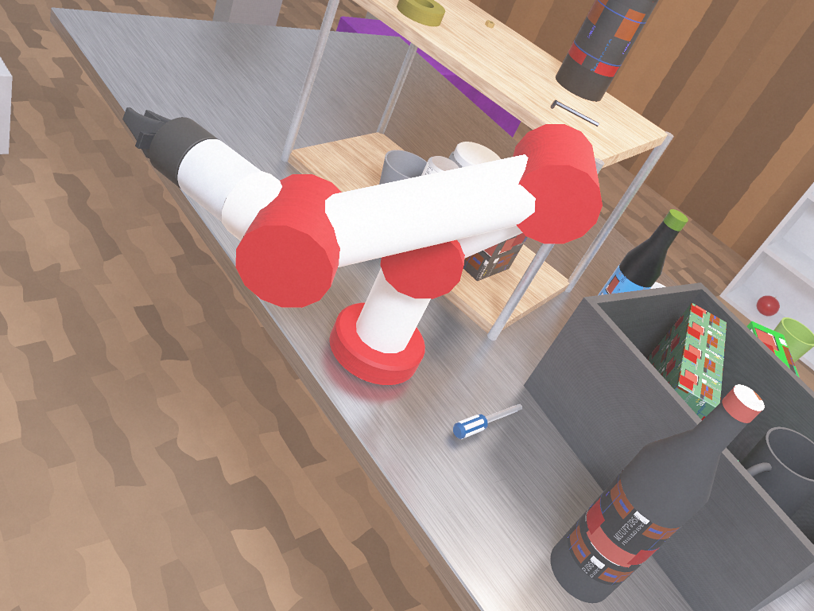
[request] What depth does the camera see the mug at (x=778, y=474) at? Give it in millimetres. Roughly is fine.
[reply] The depth is 848 millimeters.
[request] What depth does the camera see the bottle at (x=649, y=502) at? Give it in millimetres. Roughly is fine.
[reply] The depth is 714 millimeters.
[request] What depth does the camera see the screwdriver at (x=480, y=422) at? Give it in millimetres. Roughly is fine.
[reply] The depth is 929 millimeters.
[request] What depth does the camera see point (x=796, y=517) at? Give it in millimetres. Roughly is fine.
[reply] The depth is 1004 millimeters.
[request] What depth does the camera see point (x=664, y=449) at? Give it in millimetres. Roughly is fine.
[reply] The depth is 712 millimeters.
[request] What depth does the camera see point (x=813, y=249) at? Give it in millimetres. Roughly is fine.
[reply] The depth is 2771 millimeters.
